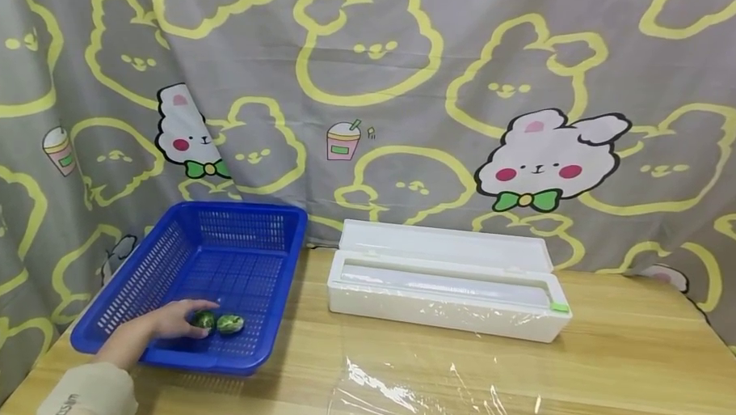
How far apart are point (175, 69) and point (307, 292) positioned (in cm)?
45.2

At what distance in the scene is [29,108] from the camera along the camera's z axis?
444 millimetres

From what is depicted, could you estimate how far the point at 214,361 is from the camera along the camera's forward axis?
0.418m

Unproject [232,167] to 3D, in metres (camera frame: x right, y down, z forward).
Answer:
(-0.236, -0.078, 0.629)

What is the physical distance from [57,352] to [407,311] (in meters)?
0.543

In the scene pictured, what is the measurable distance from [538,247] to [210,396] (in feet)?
1.842

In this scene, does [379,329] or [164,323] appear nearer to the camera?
[164,323]

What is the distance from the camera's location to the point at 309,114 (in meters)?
0.601

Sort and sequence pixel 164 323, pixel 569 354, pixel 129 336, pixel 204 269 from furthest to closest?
pixel 204 269, pixel 569 354, pixel 164 323, pixel 129 336

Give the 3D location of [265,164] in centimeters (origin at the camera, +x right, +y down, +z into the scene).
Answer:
(-17.8, -8.3, 63.8)

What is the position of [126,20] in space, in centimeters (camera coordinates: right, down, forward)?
(-34.6, -29.8, 49.9)

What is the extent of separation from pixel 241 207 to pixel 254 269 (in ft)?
0.430

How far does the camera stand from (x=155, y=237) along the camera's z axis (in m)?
0.594

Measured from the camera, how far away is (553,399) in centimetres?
52.4

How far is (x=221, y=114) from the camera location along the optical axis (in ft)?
1.838

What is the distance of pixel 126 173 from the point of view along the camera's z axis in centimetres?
66.3

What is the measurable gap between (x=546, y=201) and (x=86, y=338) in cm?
71.7

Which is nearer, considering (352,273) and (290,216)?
(352,273)

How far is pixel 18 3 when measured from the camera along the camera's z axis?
411 mm

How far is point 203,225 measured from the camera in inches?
27.68

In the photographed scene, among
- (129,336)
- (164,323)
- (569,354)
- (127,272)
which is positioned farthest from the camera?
(569,354)

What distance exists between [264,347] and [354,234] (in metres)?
0.269

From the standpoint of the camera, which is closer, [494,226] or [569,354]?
[569,354]
